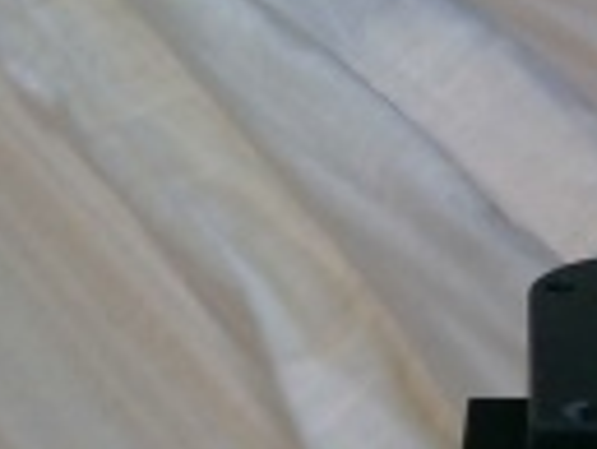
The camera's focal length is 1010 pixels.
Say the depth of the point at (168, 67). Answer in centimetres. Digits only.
19.2
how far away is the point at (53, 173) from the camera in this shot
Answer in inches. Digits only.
7.5
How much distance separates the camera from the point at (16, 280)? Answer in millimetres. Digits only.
177
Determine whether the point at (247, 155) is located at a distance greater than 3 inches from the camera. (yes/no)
Yes.
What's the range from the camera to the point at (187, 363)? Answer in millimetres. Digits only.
160
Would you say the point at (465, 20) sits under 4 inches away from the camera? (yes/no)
No.
